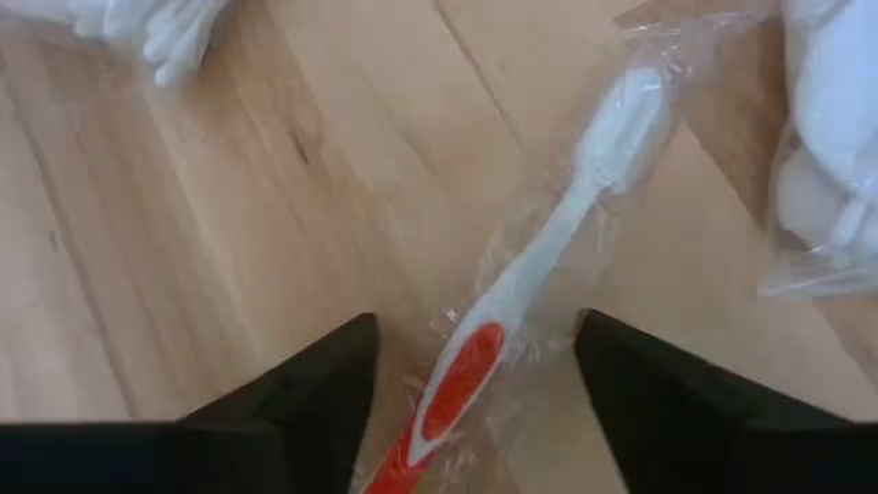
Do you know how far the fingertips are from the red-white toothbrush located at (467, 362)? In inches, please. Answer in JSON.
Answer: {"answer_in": 0.5}
